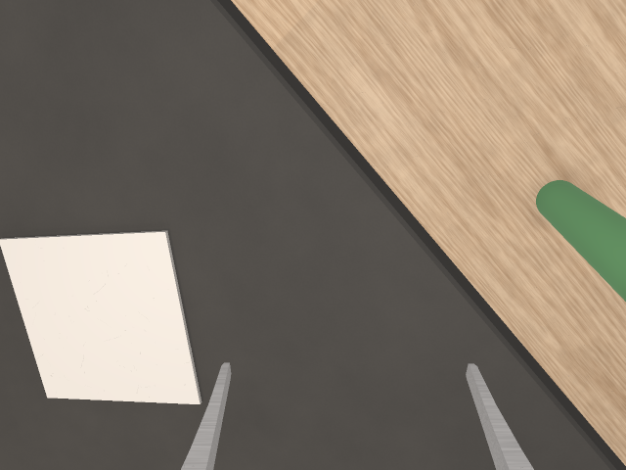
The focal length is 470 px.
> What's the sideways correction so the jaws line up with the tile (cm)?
To be in line with the tile, the fingertips should slide 12.9 centimeters to the left.
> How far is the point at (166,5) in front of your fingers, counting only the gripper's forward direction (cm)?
Along where the gripper points, the separation between its tips and the point at (166,5) is 12.8 centimeters.
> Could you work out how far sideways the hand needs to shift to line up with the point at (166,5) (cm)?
The left/right displacement of the point at (166,5) relative to the tool tip is 7.6 centimeters to the left.
